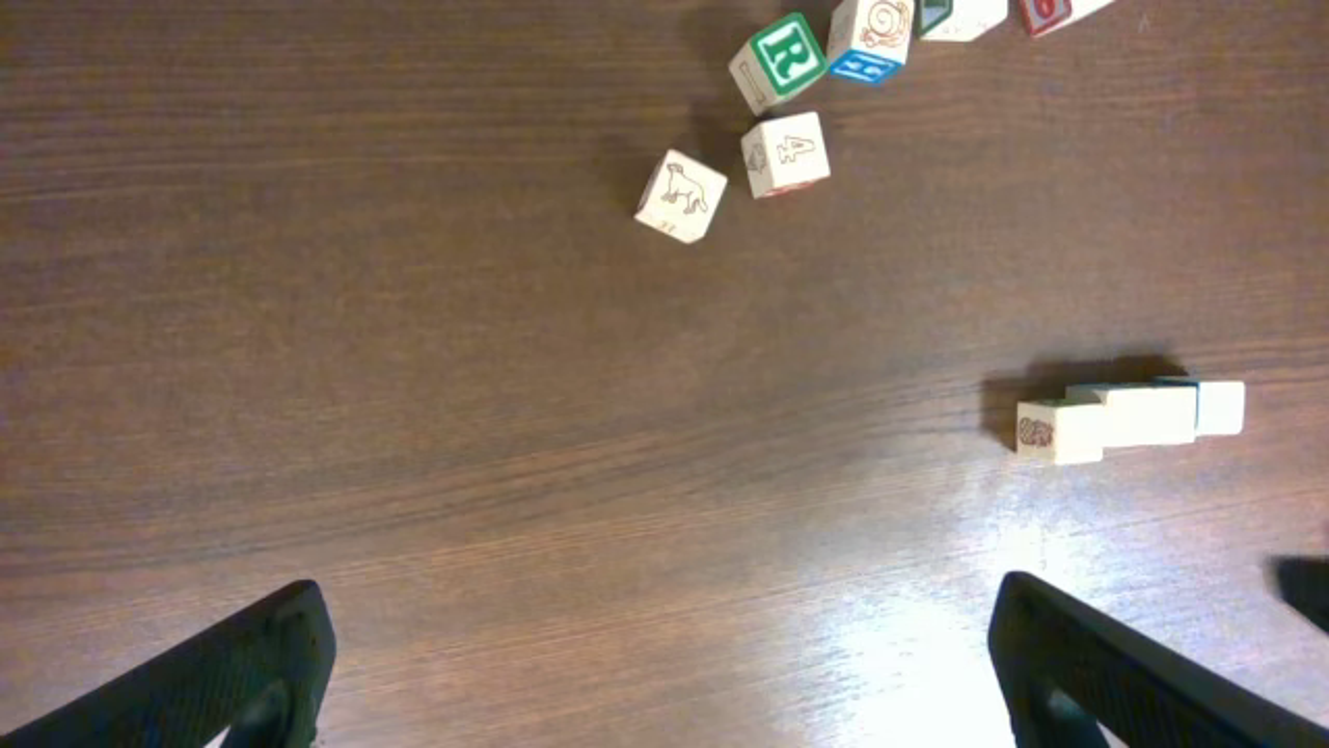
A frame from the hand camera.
Q: What would you say the width of the plain pale cube near (686, 188) is? Report lengths in inches. Just the number.
A: 1.2
Q: For a two-finger grasp, how wide is the block near (785, 158)? Report lengths in inches. Just the number.
A: 1.4
Q: Could you estimate how far the block near (785, 158) is from the camera? Report lengths in inches. Just the number.
A: 12.3
